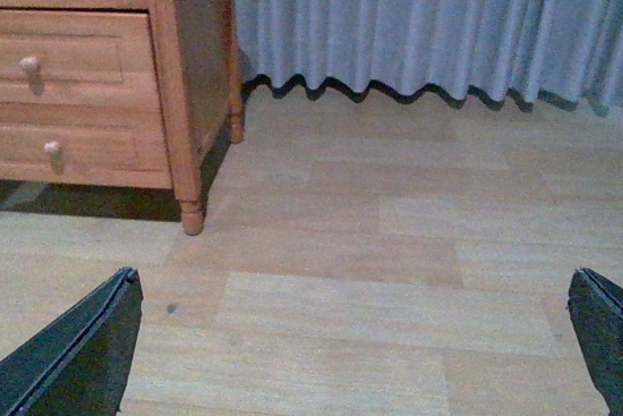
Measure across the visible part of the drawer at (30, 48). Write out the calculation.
Actual span ≈ 14.1 cm
Edges: (29, 102), (32, 11)
Span in pixels = √((32 − 29)² + (102 − 11)²) = 91 px
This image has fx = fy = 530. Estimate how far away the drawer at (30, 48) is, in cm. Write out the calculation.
Distance from the camera = focal length × actual span ÷ span in pixels = 530 × 14.1 ÷ 91 = 82.1 cm
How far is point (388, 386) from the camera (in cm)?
68.8
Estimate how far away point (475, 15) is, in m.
1.211
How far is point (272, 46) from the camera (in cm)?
128.6
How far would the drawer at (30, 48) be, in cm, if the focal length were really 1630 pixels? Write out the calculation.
Distance from the camera = focal length × actual span ÷ span in pixels = 1630 × 14.1 ÷ 91 = 252.6 cm
